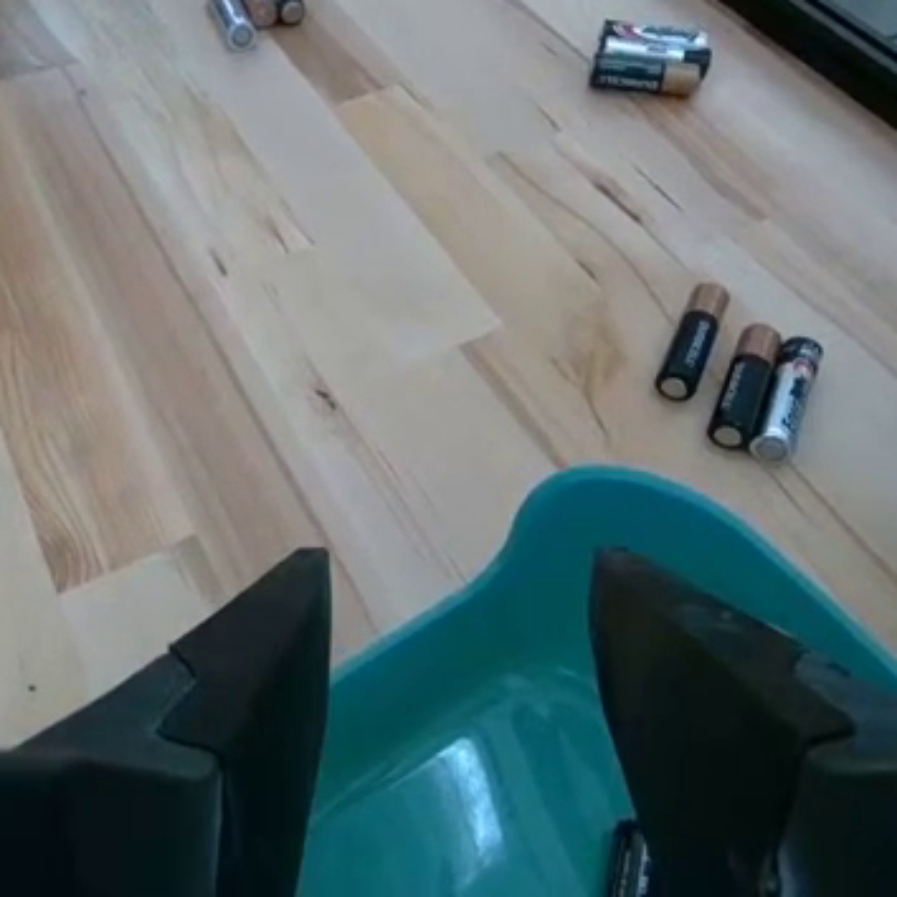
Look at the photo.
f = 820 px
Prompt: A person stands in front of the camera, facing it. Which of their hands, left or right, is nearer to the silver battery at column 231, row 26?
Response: right

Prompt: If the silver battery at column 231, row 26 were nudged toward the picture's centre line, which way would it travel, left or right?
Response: right

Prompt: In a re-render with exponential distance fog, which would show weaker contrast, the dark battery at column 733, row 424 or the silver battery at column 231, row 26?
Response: the silver battery

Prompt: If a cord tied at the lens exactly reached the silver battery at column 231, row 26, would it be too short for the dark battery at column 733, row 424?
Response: no

